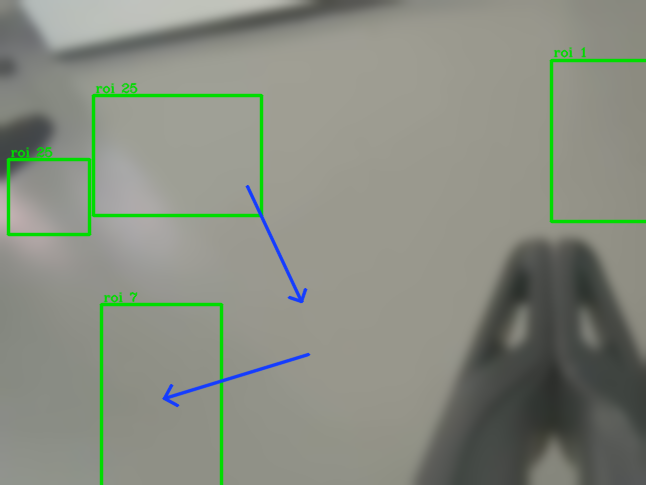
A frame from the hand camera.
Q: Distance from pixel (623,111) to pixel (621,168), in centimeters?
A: 16 cm
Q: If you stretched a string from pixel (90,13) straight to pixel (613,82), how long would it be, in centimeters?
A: 185 cm
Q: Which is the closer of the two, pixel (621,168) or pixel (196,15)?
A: pixel (621,168)
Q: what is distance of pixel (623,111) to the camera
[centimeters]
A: 103 cm
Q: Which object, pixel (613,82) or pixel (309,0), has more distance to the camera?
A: pixel (309,0)
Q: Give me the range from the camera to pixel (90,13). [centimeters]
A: 243 cm
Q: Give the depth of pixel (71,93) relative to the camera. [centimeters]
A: 234 cm
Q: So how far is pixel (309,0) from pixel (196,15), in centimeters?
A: 39 cm
